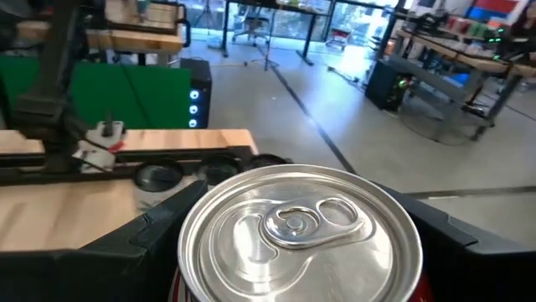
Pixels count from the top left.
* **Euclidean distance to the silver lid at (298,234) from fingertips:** 46 mm
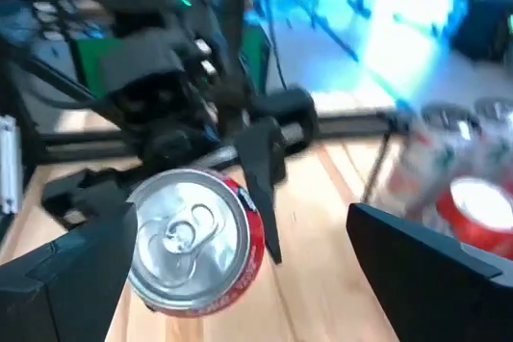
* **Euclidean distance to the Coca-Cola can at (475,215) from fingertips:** 267 mm
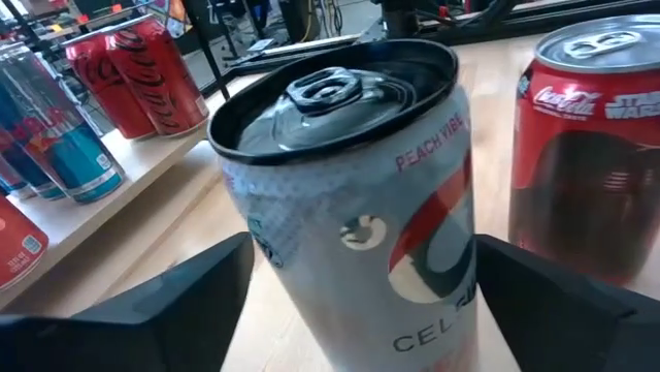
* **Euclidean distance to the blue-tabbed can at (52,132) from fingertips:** 304 mm
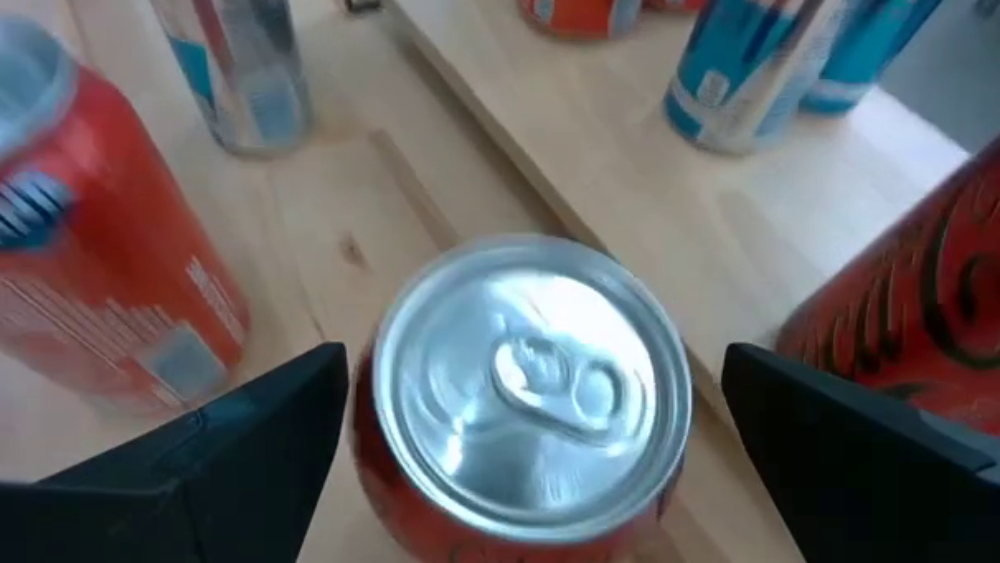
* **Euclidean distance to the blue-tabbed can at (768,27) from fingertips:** 157 mm
